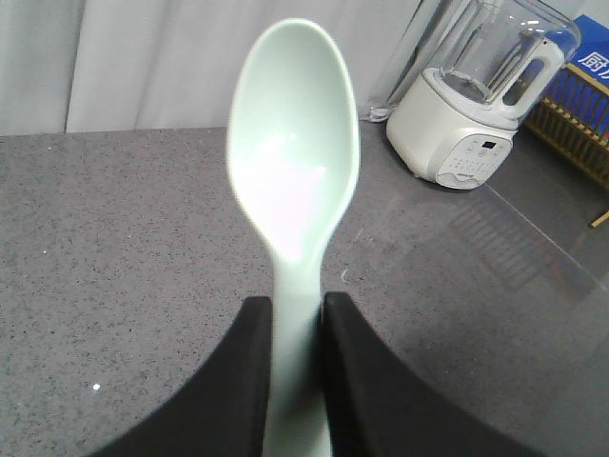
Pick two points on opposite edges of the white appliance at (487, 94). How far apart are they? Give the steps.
Real size ≈ 20.9 cm
Endpoints: (433, 57), (523, 118)
Apparent size = √((523 - 433)² + (118 - 57)²) = 109 px
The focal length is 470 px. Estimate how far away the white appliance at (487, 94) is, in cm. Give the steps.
Depth = focal length · real size / apparent size = 470 · 20.9 / 109 = 90.1 cm
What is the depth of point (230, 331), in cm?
9.7
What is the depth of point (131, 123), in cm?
70.9
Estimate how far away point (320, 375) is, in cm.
12.0
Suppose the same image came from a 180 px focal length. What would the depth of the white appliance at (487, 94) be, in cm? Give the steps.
Depth = focal length · real size / apparent size = 180 · 20.9 / 109 = 34.5 cm
